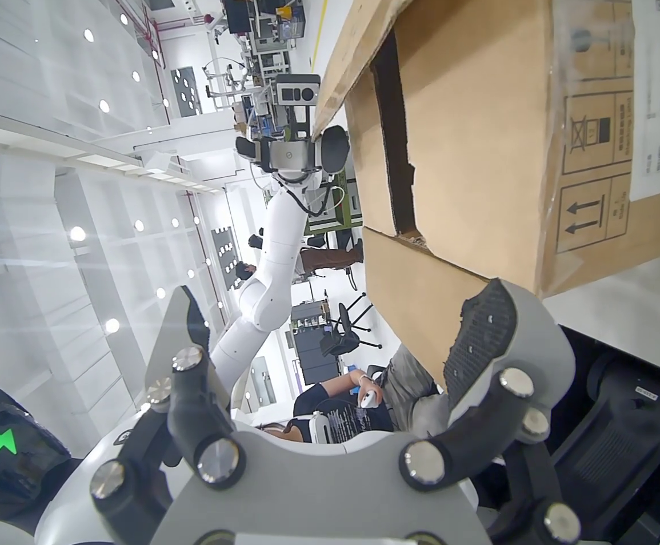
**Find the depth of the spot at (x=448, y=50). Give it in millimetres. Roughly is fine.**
152 millimetres

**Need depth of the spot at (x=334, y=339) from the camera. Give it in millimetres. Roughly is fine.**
3471 millimetres

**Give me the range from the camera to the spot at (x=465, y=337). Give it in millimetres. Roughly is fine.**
90 millimetres

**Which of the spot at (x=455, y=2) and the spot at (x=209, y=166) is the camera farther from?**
The spot at (x=209, y=166)

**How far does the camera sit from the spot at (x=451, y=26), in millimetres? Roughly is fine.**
144 millimetres

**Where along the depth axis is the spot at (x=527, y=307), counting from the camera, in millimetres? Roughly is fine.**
78 millimetres

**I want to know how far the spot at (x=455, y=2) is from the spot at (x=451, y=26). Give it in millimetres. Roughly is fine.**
11 millimetres

